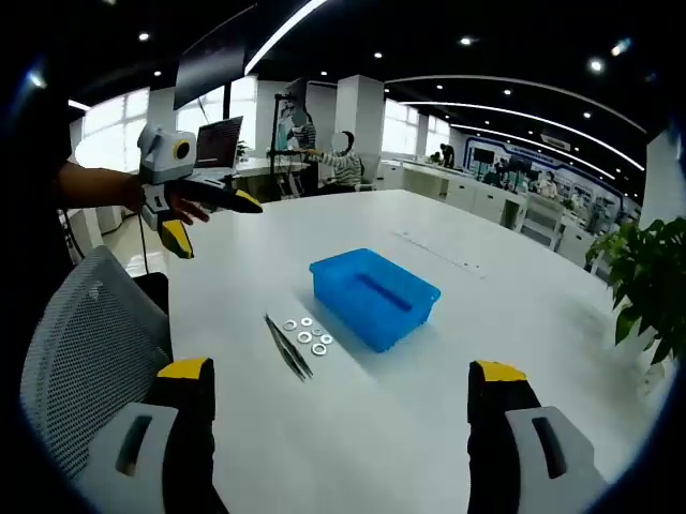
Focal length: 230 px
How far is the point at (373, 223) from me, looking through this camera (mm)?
About 691 mm from the camera.
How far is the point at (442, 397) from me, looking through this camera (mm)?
About 204 mm from the camera.
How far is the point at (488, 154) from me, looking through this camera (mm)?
About 3667 mm from the camera.
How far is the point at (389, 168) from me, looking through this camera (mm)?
About 3203 mm from the camera.
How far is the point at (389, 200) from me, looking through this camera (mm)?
About 980 mm from the camera.
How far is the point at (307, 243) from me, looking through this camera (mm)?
About 527 mm from the camera.
